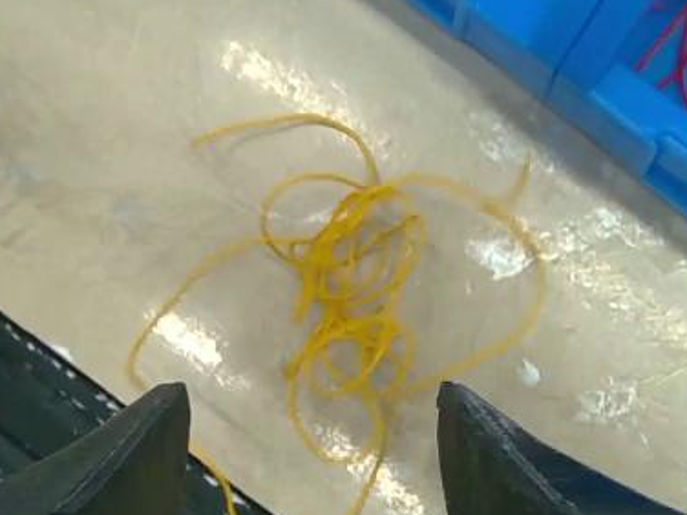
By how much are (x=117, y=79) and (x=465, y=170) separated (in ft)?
0.529

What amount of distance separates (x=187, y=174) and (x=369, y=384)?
0.399ft

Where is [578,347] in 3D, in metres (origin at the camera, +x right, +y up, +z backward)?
(0.092, -0.036, -0.284)

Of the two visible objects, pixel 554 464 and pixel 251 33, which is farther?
pixel 251 33

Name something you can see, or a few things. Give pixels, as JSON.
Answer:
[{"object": "curly yellow cable", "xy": [349, 282]}]

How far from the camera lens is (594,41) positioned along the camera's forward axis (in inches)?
8.99

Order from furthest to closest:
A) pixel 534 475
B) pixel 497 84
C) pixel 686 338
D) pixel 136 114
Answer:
pixel 136 114 → pixel 497 84 → pixel 686 338 → pixel 534 475

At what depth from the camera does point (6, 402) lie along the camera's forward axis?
0.314m

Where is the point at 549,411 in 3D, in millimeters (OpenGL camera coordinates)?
(81, -61, -282)

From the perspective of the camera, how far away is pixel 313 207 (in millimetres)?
307

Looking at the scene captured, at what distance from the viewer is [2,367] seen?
317 mm

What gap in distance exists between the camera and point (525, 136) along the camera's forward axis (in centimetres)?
29.7

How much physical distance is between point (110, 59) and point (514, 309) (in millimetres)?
211

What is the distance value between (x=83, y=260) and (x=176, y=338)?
0.188 ft

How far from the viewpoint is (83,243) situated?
322 mm

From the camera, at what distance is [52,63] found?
335mm

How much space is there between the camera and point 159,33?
328 mm
